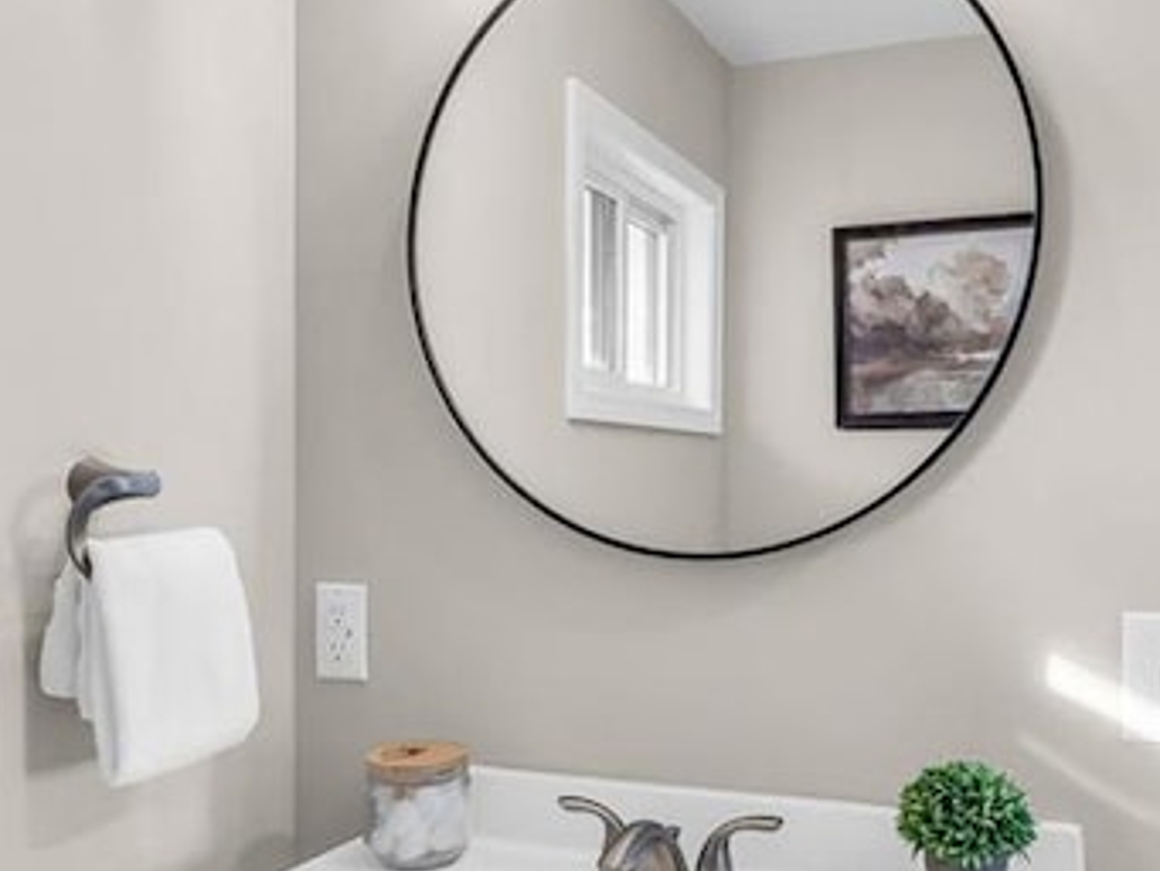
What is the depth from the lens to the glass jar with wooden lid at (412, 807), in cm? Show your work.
Edges: (418, 742), (418, 870)
Actual span parallel to the image plane ≈ 13.8 cm
Span in the image = 870 - 742 = 128 px
Focal length ≈ 1460 px
Depth = focal length * actual span / span in the image = 1460 * 13.8 / 128 = 157.4 cm
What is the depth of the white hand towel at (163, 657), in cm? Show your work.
Edges: (142, 528), (142, 785)
Actual span parallel to the image plane ≈ 24.1 cm
Span in the image = 785 - 528 = 257 px
Depth = focal length * actual span / span in the image = 1460 * 24.1 / 257 = 136.9 cm
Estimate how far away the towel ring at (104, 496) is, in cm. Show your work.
Edges: (69, 561), (159, 472)
Actual span parallel to the image plane ≈ 12.2 cm
Span in the image = sqrt((159 - 69)^2 + (561 - 472)^2) = 127 px
Depth = focal length * actual span / span in the image = 1460 * 12.2 / 127 = 140.3 cm
